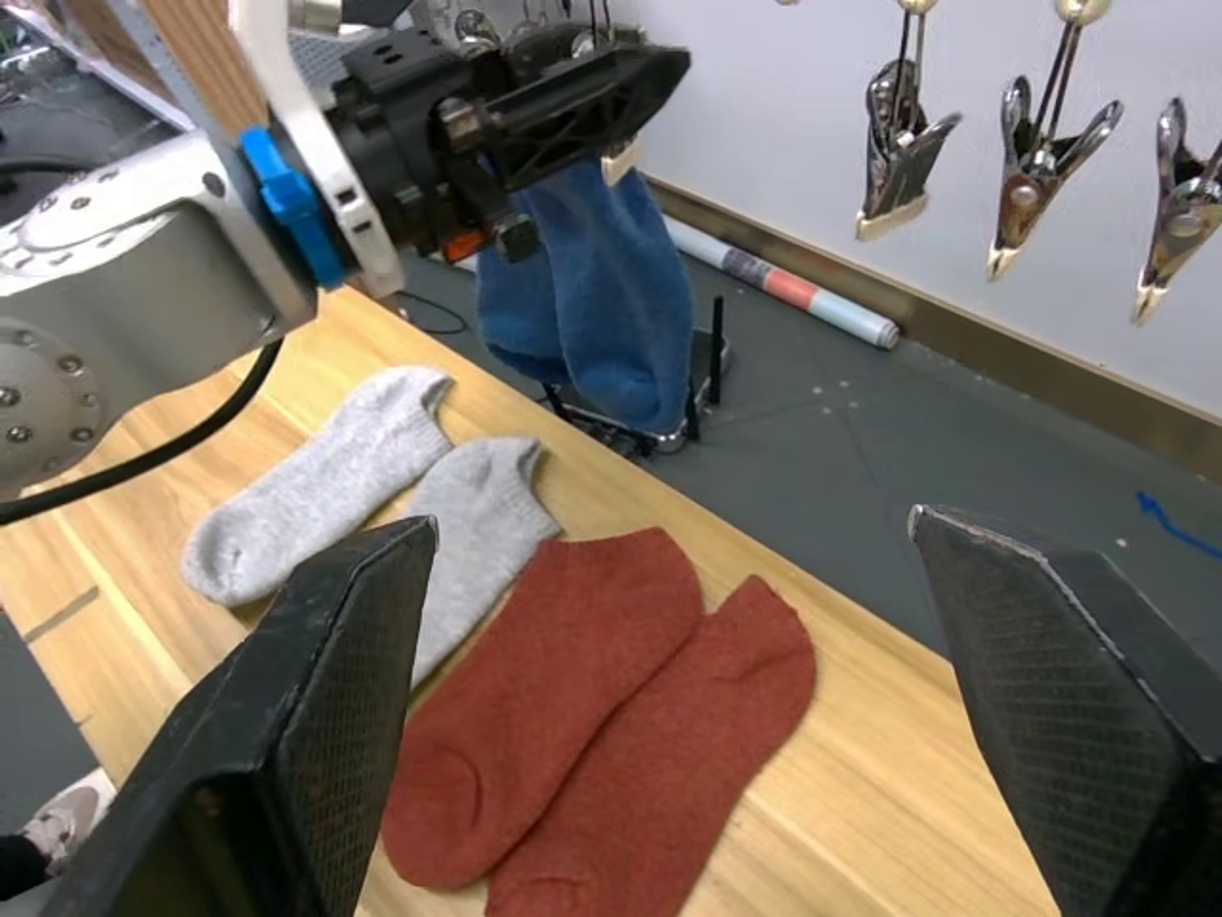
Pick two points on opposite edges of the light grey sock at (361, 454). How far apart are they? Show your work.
Real size ≈ 18.3 cm
Endpoints: (200, 593), (449, 380)
Size in pixels = √((449 − 200)² + (593 − 380)²) = 328 px
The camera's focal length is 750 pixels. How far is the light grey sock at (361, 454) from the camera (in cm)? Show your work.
Depth = focal length × real size / size in pixels = 750 × 18.3 / 328 = 41.8 cm
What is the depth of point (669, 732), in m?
0.328
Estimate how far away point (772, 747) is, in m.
0.321
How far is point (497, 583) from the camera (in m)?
0.383
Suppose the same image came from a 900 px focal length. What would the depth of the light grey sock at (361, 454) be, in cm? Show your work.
Depth = focal length × real size / size in pixels = 900 × 18.3 / 328 = 50.2 cm
